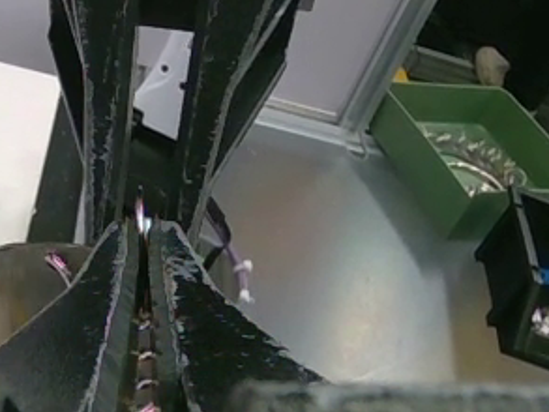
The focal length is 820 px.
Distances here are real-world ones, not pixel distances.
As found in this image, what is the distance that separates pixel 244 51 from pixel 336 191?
707mm

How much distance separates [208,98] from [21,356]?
82 mm

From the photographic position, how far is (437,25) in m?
2.658

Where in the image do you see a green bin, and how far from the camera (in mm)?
(488, 150), 1015 mm

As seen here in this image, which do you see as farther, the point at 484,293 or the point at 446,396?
the point at 484,293

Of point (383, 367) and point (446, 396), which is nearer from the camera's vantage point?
point (446, 396)

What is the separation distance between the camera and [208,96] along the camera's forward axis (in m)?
0.156

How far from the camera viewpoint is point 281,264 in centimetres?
74.6

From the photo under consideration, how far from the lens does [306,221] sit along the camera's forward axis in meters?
0.806

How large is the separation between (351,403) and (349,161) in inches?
34.90

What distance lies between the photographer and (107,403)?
74 mm

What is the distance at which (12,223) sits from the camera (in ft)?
2.139

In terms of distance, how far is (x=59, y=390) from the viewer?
0.074m

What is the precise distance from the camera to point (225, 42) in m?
0.155

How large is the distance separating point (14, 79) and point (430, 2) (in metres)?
0.443

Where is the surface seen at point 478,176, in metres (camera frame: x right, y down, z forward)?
(0.226, -0.035, 0.963)

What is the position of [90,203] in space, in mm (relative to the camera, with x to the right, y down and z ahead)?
(-38, -1, 163)

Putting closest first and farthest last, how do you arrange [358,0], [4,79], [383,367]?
[383,367]
[4,79]
[358,0]
